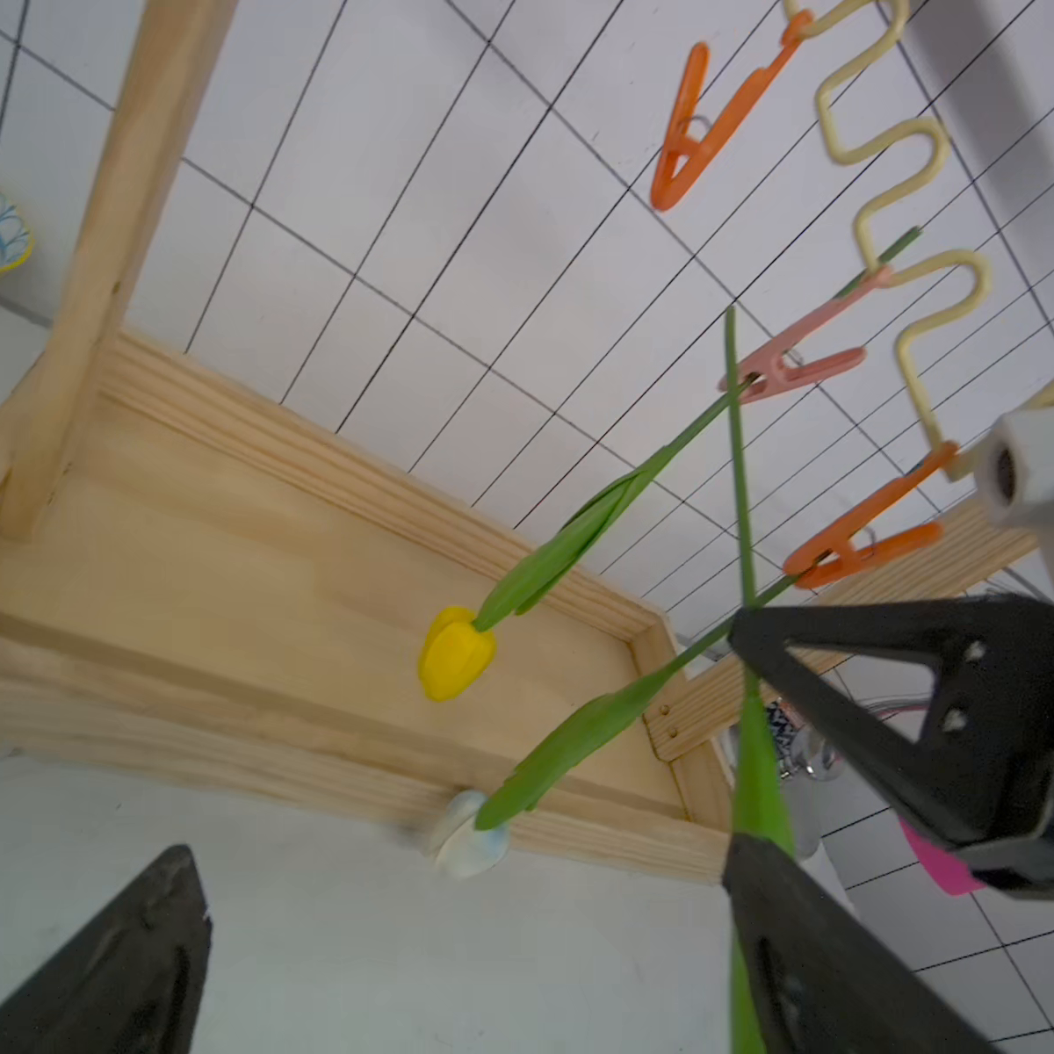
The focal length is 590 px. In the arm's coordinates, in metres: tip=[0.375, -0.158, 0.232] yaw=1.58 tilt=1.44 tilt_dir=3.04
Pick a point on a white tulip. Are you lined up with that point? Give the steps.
White tulip: at (465, 845)
Where the gripper would land if lowered straight down: below the picture
Error right in the picture: about 0.137 m
Error up in the picture: about 0.110 m
Picture right, in the arm's axes = (cos(yaw), sin(yaw)) = (cos(1.58), sin(1.58)) = (-0.009, 1.000)
Picture up, in the arm's axes = (-sin(yaw), cos(yaw)) = (-1.000, -0.009)
Move = error right * picture right + error up * picture up = 0.137 * (-0.009, 1.000) + 0.110 * (-1.000, -0.009) = (-0.111, 0.136) m
Goal = tip + move = (0.375, -0.158) + (-0.111, 0.136) = (0.264, -0.022) m
Distance to move = sqrt((-0.111)^2 + 0.136^2) = 0.176 m
Lined up (within 0.02 m)? 0.176 >= 0.02, so no
